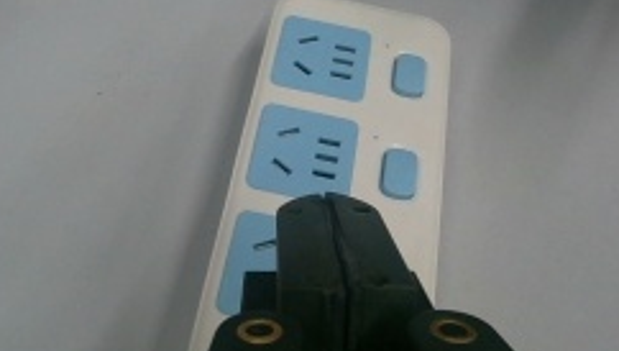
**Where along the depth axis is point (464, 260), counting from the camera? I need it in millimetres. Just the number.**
213

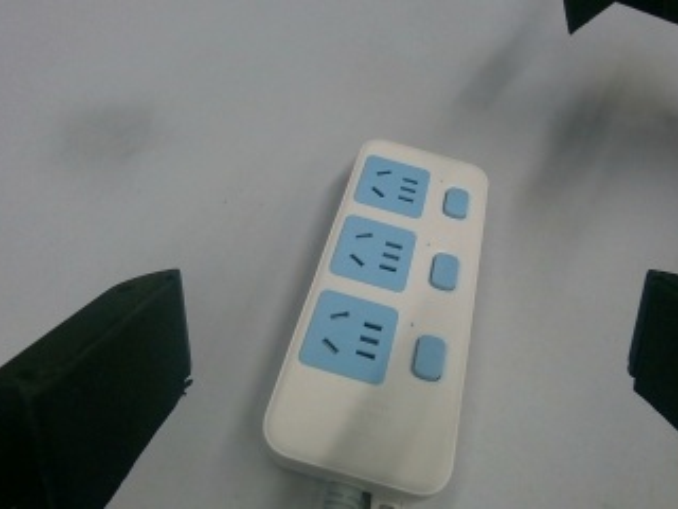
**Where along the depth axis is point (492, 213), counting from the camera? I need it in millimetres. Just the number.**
266

